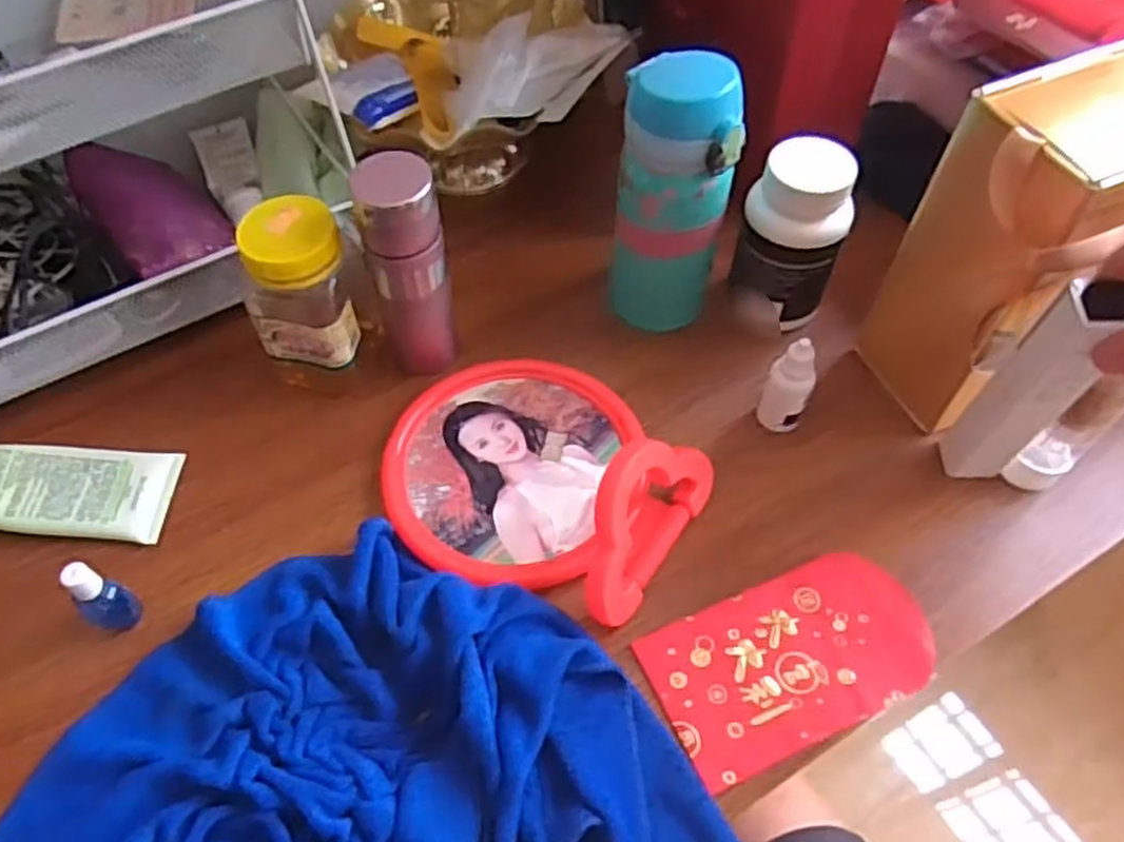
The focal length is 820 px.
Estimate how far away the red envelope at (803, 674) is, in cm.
41.5
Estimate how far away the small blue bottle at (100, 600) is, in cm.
41.9
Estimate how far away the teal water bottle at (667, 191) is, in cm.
48.2
